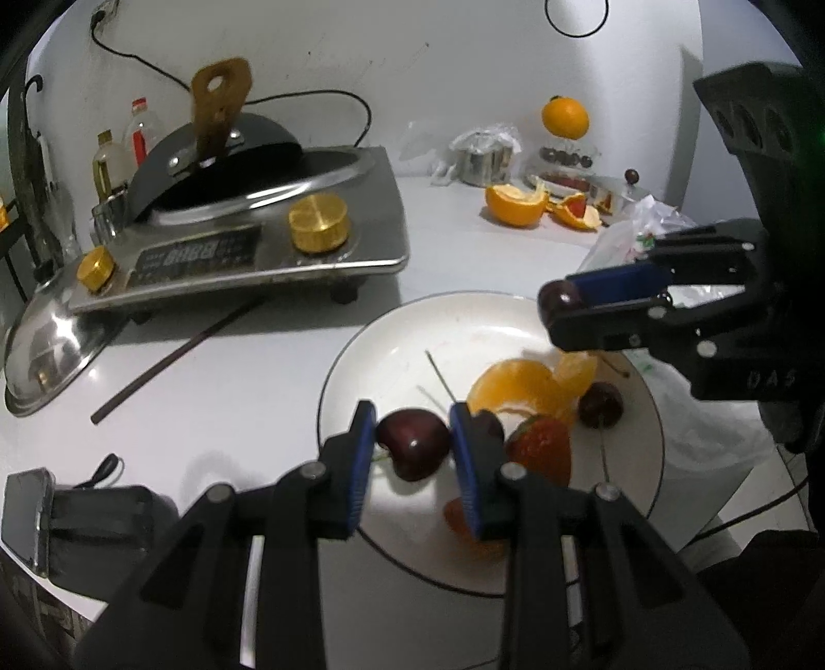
<question>I'm about to grab the dark cherry. How wide is it?</question>
<answer>2.3 centimeters</answer>
<question>I'm trying to figure out if the dark cherry or the chopstick is closer to the camera. Which?</question>
<answer>the dark cherry</answer>
<question>what is distance between the white plate located at (392, 335) and the chopstick located at (175, 357)</question>
<answer>18.5 centimeters</answer>
<question>the strawberry vs the white plate, which is further away</question>
<answer>the white plate</answer>
<question>What is the depth value of the wok?</question>
<answer>27.1 centimeters</answer>
<question>In the actual world, the strawberry located at (542, 449) is how far from the wok located at (232, 181)?</question>
<answer>35.9 centimeters</answer>
